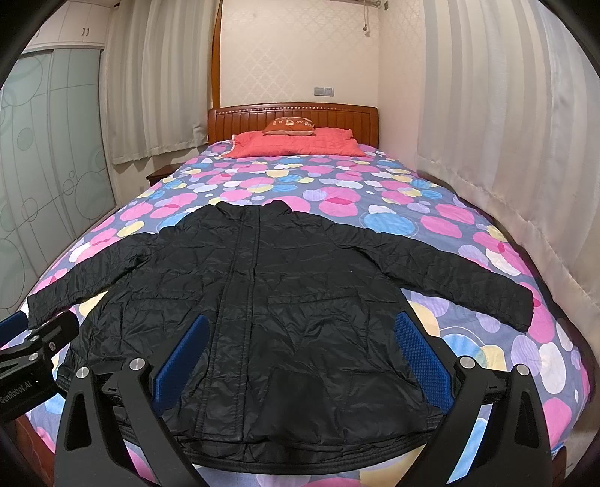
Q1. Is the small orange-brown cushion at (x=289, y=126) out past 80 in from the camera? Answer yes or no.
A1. No

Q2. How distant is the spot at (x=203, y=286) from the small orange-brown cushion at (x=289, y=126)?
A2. 56 in

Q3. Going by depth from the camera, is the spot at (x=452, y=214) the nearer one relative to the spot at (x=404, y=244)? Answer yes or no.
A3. No

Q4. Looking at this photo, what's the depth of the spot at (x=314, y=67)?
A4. 58 in

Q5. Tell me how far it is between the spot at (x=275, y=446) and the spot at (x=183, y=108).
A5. 88 in

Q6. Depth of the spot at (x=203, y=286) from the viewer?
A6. 13 in

